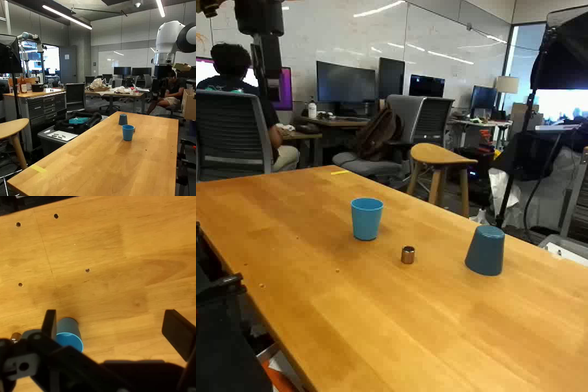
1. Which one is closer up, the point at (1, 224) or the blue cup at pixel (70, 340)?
The point at (1, 224)
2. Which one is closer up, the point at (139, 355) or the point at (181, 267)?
The point at (181, 267)
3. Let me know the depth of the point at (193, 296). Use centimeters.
About 49.0 centimeters
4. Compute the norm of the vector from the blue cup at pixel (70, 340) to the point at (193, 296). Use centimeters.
About 30.6 centimeters
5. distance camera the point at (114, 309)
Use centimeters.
About 48.7 centimeters
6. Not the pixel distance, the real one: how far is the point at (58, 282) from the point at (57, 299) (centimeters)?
About 4.3 centimeters
